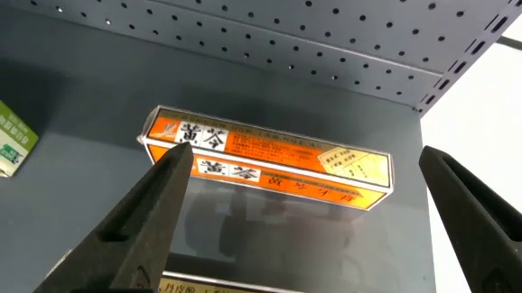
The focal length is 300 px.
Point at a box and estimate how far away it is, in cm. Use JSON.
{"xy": [251, 156], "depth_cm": 22.1}
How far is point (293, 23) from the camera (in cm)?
27.9
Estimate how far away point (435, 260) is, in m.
0.269
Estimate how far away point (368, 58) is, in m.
0.299
